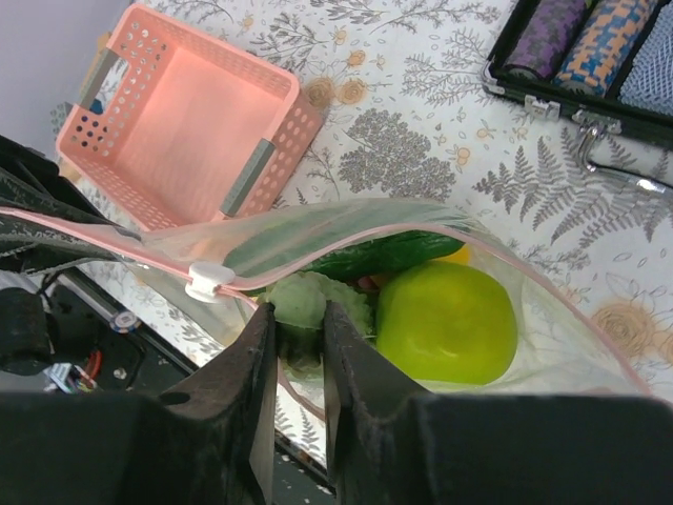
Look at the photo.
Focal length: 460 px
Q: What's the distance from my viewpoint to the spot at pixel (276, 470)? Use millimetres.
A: 449 mm
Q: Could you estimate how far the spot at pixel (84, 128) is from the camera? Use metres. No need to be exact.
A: 0.57 m
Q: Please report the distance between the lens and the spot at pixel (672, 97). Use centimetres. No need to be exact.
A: 36 cm
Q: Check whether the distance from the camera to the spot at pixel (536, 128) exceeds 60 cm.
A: No
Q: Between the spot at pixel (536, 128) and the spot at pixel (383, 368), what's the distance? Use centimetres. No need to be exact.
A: 39 cm
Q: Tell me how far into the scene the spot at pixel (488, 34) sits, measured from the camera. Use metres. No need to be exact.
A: 0.45 m
